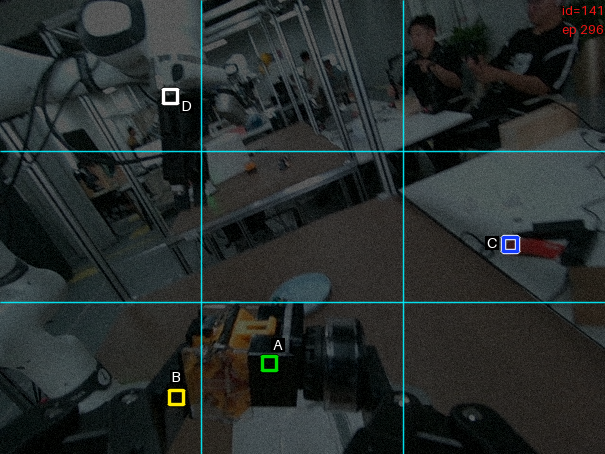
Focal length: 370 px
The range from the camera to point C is 91 cm.
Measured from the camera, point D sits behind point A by 32 cm.
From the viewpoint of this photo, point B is 13 cm away.
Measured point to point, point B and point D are 41 cm apart.
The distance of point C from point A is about 94 cm.
